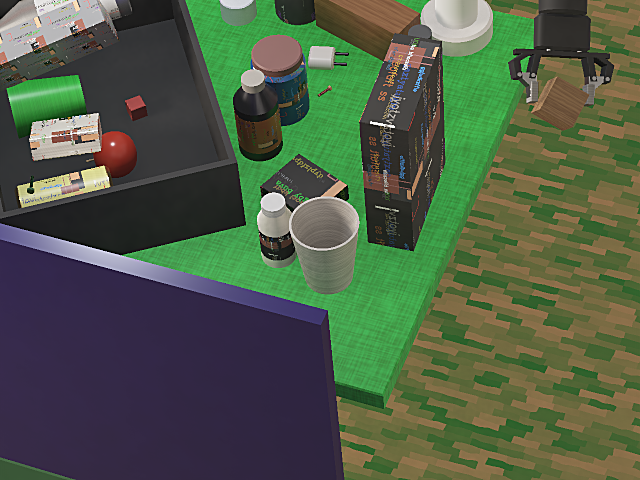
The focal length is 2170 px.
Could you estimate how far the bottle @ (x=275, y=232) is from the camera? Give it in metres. 2.65m
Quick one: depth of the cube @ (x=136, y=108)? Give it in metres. 2.86m
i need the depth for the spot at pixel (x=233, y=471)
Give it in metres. 2.48m
